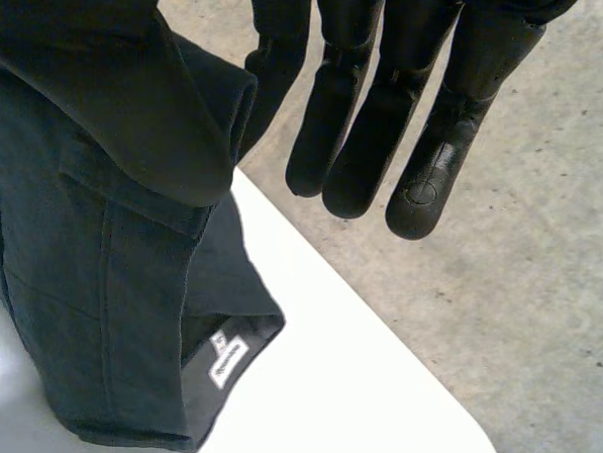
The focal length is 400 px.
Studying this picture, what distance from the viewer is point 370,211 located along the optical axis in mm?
691

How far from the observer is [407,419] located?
1.763 feet

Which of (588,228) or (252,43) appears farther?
(252,43)

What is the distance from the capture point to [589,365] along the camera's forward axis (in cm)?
62.2

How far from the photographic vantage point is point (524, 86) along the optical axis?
602 millimetres

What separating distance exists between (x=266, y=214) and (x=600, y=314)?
540 mm

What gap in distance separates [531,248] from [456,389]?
0.270 meters

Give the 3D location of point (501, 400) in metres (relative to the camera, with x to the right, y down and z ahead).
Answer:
(0.333, 0.290, 0.666)

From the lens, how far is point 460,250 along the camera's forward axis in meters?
0.657

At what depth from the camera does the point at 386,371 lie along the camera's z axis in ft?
1.924

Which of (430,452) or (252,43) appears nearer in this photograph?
(430,452)

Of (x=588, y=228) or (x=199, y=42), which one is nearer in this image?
(x=588, y=228)

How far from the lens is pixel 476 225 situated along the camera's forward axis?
64.5cm

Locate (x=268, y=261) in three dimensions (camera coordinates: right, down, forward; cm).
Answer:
(-4.9, 5.1, 58.0)

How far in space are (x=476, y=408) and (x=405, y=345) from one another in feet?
0.508

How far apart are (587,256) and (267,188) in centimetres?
52.4

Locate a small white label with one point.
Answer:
(228, 361)

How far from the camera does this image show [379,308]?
2.320 ft
